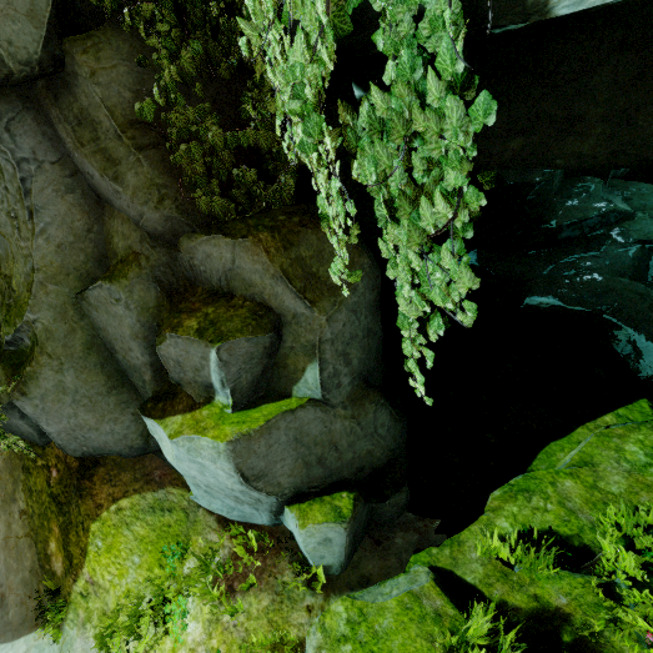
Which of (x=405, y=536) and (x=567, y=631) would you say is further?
(x=405, y=536)

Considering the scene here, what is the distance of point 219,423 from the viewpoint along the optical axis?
5.22 meters

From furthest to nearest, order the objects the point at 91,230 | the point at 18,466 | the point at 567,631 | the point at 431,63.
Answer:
the point at 18,466, the point at 91,230, the point at 567,631, the point at 431,63

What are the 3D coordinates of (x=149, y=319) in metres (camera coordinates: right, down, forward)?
(-2.55, -0.09, 5.63)

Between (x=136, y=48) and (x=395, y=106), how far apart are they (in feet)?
14.3

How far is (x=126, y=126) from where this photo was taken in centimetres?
512

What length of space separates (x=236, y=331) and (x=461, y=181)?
3.27m

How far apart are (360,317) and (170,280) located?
2787 mm

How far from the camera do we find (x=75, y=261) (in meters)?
5.98

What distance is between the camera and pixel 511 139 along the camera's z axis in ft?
11.3

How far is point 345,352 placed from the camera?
18.4 feet

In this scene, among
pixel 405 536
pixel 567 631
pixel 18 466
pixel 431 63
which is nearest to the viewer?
pixel 431 63

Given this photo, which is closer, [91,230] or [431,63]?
[431,63]

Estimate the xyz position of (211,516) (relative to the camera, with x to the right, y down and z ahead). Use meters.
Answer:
(-1.99, 3.27, 6.57)

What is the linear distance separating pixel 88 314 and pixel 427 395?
22.5ft

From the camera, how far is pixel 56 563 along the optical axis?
22.3 ft

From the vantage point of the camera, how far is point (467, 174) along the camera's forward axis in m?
2.42

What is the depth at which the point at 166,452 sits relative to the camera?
5965mm

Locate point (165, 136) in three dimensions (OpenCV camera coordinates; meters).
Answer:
(-2.12, -2.46, 5.32)

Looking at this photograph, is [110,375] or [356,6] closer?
[356,6]

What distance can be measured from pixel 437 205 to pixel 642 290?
34.1ft

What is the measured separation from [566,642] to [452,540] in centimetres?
177

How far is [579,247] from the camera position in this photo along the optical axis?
12.4 metres
